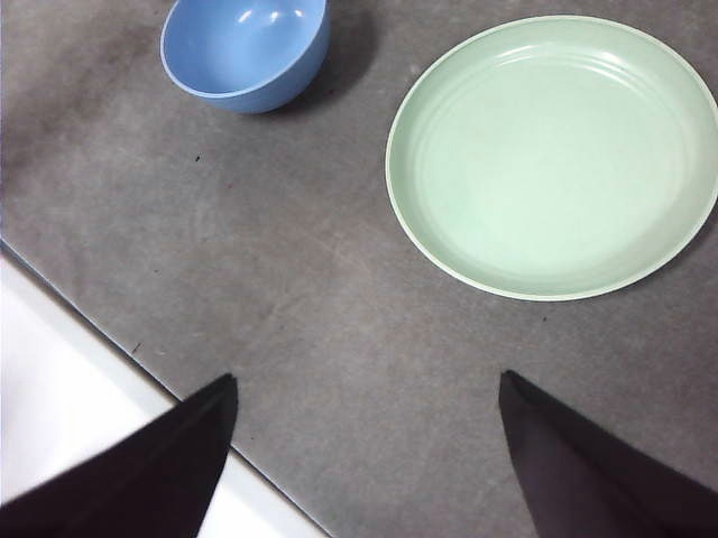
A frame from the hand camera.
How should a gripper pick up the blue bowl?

Pinch its rim with one finger inside and one outside, then lift it gently while keeping it level.

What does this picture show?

A blue bowl and a pale green round plate-like dish sit on a mottled grey-brown surface, with two dark gripper fingers at the bottom and a white area at the lower left.

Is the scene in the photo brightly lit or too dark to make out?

Bright enough to see clearly

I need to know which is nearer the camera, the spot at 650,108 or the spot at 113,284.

The spot at 650,108

